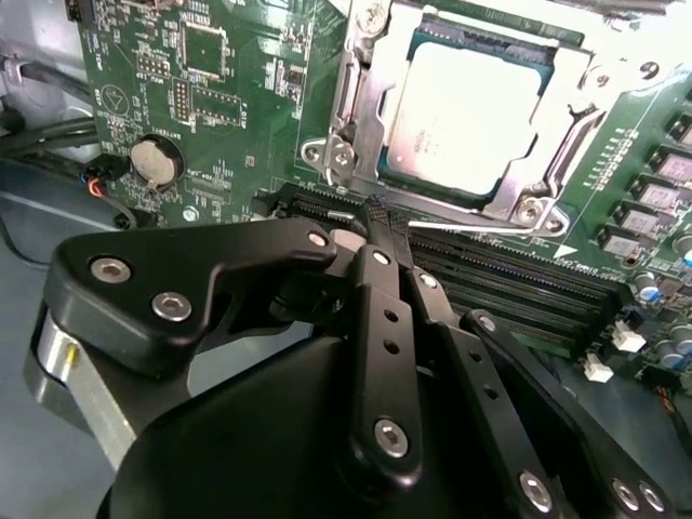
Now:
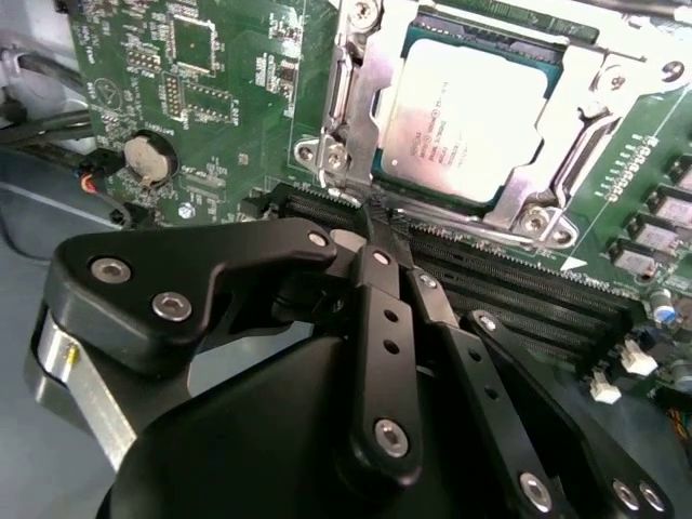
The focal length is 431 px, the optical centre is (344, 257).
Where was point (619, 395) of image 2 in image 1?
[611, 373]
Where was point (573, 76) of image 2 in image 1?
[563, 75]
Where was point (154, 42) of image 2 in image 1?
[164, 49]
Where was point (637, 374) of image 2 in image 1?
[628, 352]
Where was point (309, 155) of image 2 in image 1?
[315, 155]
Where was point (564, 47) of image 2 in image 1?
[555, 49]
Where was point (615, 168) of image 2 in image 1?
[601, 159]
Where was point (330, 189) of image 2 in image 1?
[336, 187]
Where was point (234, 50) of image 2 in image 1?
[244, 55]
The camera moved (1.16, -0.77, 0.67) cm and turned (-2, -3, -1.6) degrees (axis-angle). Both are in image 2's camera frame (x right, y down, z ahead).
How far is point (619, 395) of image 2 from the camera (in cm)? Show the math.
Same point in image 1: (611, 373)
Lens distortion: small
Without the rotation = (611, 373) rotated by (2, 3, 1.6) degrees = (637, 369)
Parallax in y = 369 - 395 = -26 px
Pixels from centre = 369 - 257 = 112 px
Depth = (focal length × move down - pixels from centre × move ahead) / parallax = (431 × (-0.77) - 112 × 0.67) / (-26) = (-331.87 - 75.04) / (-26) = -406.91 / (-26) = 15.7 cm
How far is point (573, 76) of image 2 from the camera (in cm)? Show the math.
Same point in image 1: (563, 75)
Lens distortion: small
Without the rotation = (563, 75) rotated by (2, 3, 1.6) degrees = (601, 58)
Parallax in x = 601 - 573 = 28 px
Pixels from centre = 601 - 344 = 257 px
Depth = (focal length × move right - pixels from centre × move ahead) / parallax = (431 × 1.16 - 257 × 0.67) / 28 = (499.96 - 172.19) / 28 = 327.77 / 28 = 11.7 cm
